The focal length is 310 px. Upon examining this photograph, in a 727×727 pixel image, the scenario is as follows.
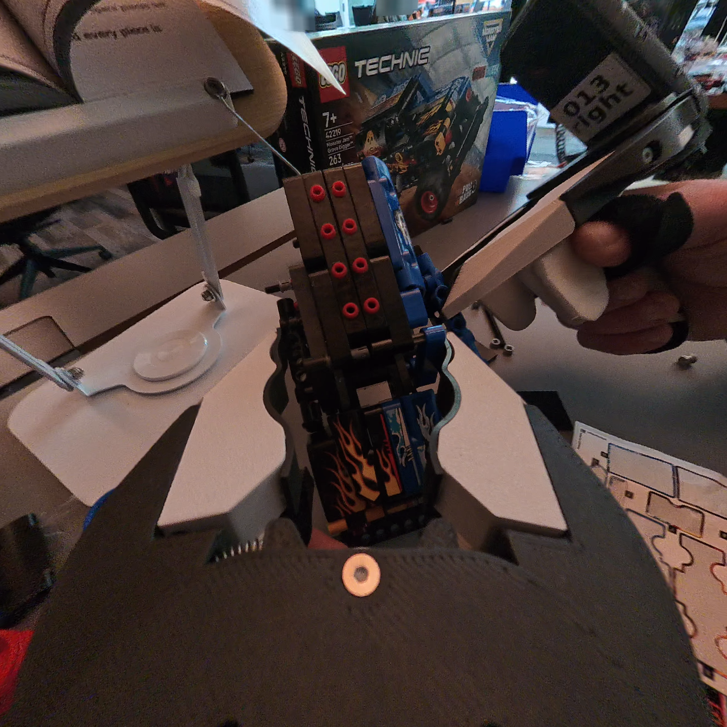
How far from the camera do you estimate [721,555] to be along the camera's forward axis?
155 millimetres

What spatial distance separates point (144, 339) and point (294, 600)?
13.04 inches

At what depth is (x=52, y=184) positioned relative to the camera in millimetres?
147

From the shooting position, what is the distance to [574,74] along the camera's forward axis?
16.5cm

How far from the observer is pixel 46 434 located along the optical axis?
235mm

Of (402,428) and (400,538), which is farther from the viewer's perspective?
(400,538)

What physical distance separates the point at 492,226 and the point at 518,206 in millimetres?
76

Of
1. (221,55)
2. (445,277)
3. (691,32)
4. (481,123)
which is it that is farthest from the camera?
(691,32)

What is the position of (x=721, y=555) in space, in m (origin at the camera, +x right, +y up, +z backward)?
(0.182, -0.098, -0.155)

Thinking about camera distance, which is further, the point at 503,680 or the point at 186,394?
the point at 186,394

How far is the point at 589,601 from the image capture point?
0.05m

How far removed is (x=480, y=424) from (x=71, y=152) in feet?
0.69

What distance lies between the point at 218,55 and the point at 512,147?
0.39 meters

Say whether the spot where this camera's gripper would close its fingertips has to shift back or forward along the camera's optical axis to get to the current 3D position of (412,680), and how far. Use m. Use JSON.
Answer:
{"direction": "back", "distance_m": 0.112}

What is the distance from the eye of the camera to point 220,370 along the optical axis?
0.27 meters

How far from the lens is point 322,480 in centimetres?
12.7

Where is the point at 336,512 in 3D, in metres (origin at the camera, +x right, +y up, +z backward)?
(-0.011, -0.062, -0.127)

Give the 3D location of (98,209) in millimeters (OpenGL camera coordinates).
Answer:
(-2335, 1358, -2685)

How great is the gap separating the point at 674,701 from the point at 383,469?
9.1 centimetres

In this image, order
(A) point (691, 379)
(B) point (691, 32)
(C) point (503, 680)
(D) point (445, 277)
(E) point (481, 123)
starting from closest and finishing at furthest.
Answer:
(C) point (503, 680) < (D) point (445, 277) < (A) point (691, 379) < (E) point (481, 123) < (B) point (691, 32)

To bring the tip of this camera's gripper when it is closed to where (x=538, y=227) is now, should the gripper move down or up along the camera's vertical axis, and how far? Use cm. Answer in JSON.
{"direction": "up", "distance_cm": 4.1}

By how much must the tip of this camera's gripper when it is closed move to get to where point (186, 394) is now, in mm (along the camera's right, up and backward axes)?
(-146, -41, -100)

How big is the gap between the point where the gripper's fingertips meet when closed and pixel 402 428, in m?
0.05

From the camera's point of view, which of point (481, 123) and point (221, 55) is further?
point (481, 123)

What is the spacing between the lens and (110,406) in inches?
9.81

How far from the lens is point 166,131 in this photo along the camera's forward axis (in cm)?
16.5

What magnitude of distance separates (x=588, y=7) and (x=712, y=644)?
295mm
